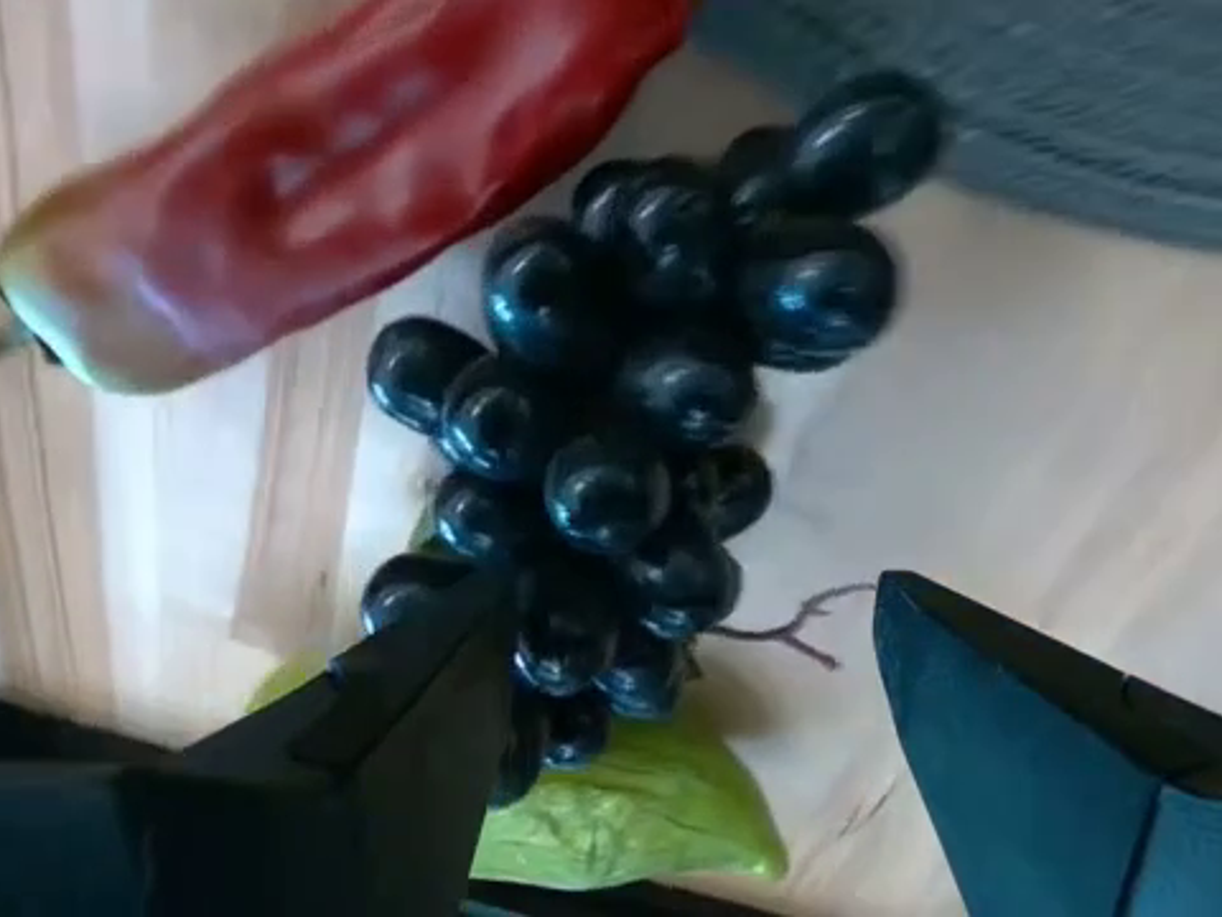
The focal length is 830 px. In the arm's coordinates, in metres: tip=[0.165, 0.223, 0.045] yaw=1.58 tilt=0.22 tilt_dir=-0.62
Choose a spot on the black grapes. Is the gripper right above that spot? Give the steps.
Black grapes: pixel (632, 419)
Where the gripper would land: (719, 540)
Gap right in the picture ~ -0.013 m
Gap up in the picture ~ 0.021 m
Picture right, in the arm's axes = (cos(yaw), sin(yaw)) = (cos(1.58), sin(1.58)) = (-0.009, 1.000)
Picture up, in the arm's axes = (-sin(yaw), cos(yaw)) = (-1.000, -0.009)
Move = gap right * picture right + gap up * picture up = -0.013 * (-0.009, 1.000) + 0.021 * (-1.000, -0.009) = (-0.021, -0.013) m
Goal = tip + move = (0.165, 0.223) + (-0.021, -0.013) = (0.144, 0.210) m
Length of the move = sqrt((-0.021)**2 + (-0.013)**2) = 0.025 m
Lined up (within 0.02 m)? 0.025 >= 0.02, so no
